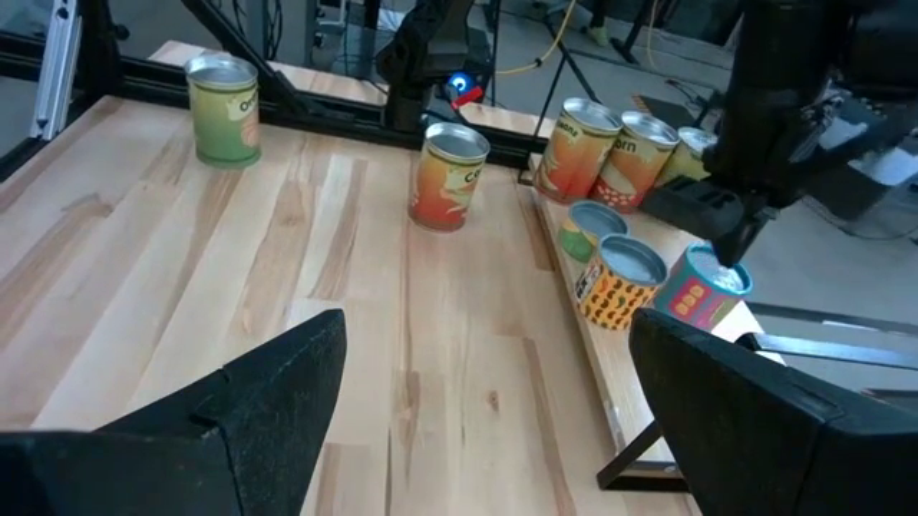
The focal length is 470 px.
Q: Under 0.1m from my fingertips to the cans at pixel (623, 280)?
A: no
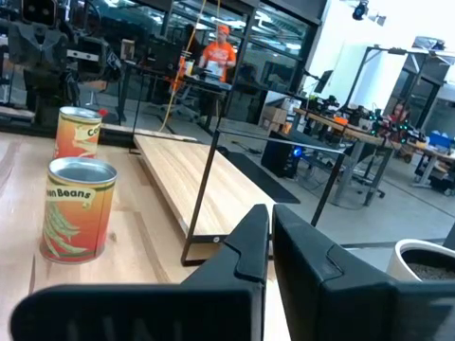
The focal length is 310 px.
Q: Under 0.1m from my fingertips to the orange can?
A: no
